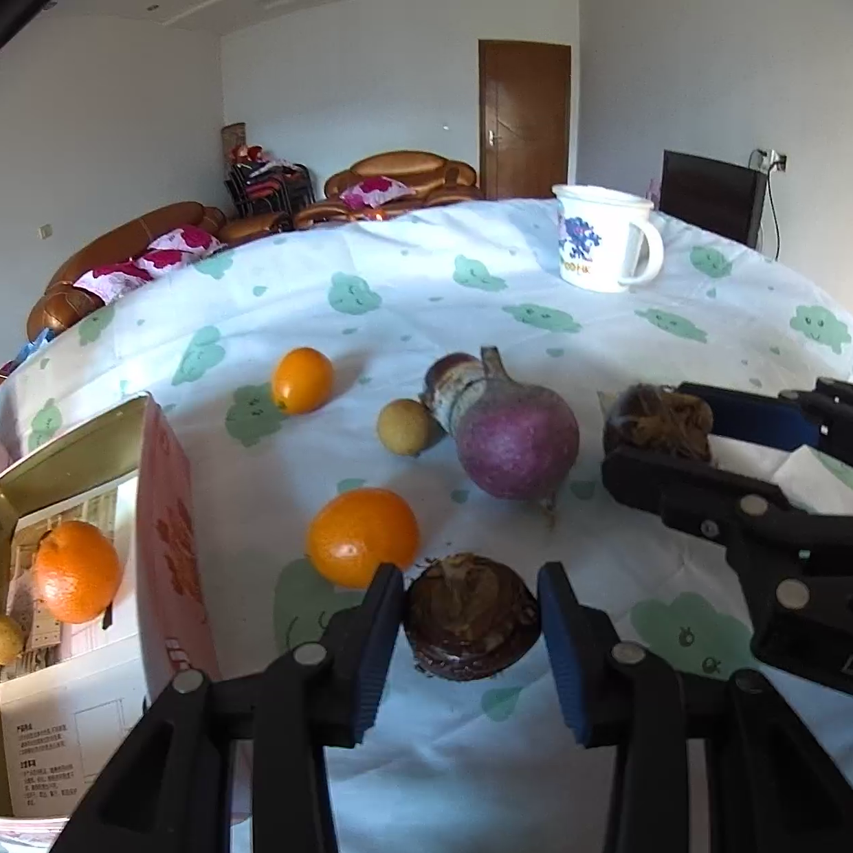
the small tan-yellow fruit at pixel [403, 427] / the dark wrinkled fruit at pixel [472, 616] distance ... 0.105 meters.
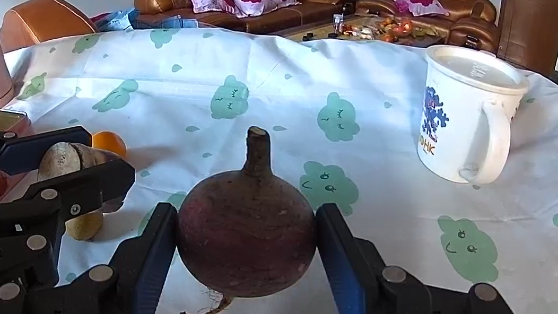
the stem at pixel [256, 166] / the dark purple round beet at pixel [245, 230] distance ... 0.022 meters.
